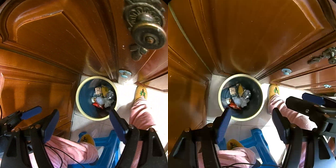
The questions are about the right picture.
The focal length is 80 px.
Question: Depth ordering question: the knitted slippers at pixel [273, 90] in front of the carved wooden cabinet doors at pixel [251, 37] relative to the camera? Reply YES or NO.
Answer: NO

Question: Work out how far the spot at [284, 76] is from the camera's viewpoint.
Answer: I'd estimate 37.7 centimetres.

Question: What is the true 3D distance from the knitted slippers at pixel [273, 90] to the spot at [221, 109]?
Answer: Around 44.1 centimetres, point to point.

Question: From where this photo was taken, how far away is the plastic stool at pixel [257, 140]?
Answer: The camera is 47.9 centimetres from the plastic stool at pixel [257, 140].

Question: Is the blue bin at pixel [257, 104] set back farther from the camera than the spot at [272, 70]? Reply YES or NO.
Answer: YES

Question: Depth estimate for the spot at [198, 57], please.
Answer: Close to 26.9 centimetres.

